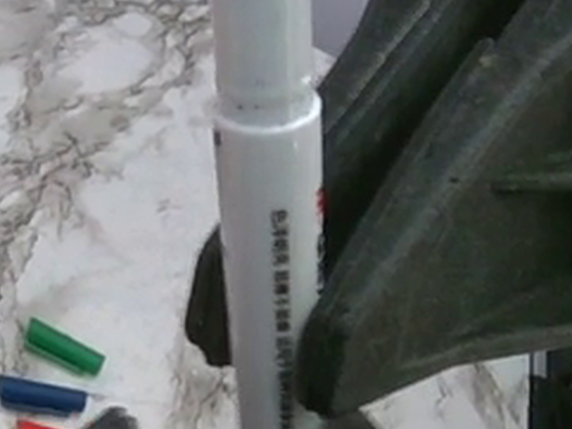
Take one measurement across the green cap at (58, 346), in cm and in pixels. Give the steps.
Physical span ≈ 4.0 cm
Endpoints: (27, 331), (101, 368)
Span in pixels = √((101 - 27)² + (368 - 331)²) = 83 px
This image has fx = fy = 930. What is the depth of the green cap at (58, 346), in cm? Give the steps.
Distance = focal length · physical span / span in pixels = 930 · 4.0 / 83 = 44.8 cm
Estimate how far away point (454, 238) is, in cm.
10.8
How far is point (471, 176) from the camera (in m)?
0.104
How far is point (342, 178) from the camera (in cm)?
10.7
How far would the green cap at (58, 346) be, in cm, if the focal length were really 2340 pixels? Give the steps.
Distance = focal length · physical span / span in pixels = 2340 · 4.0 / 83 = 112.8 cm
